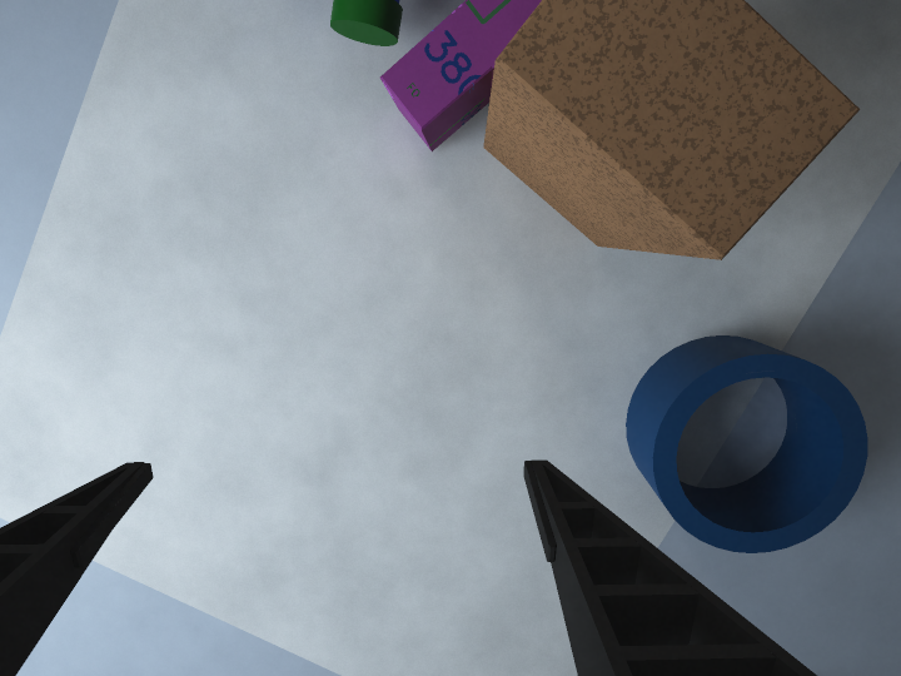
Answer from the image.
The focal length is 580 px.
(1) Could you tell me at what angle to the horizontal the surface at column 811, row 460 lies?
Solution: Approximately 90 degrees
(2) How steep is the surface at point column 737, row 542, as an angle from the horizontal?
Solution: Approximately 0 degrees
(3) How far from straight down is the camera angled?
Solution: Approximately 11 degrees
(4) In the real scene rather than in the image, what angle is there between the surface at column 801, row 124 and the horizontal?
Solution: Approximately 0 degrees
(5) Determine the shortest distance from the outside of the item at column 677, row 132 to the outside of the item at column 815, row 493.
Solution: Approximately 0.069 m
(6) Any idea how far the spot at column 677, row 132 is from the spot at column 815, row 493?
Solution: Approximately 0.218 m
